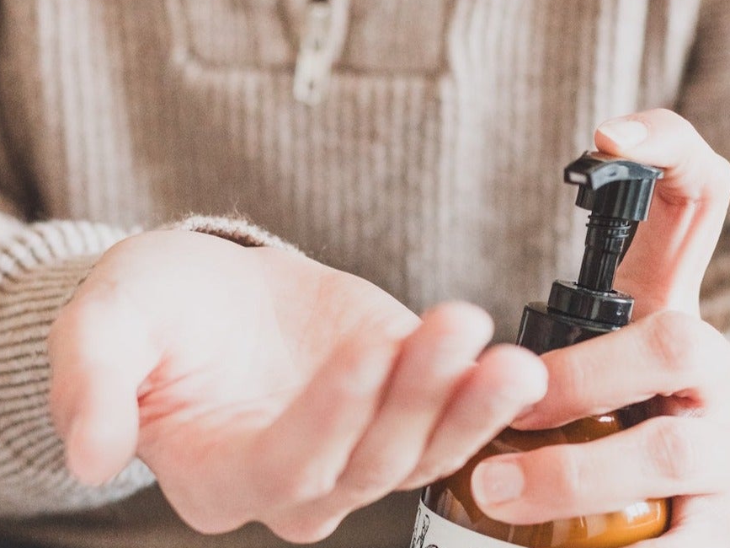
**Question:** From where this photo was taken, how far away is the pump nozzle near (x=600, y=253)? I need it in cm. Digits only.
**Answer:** 45.2

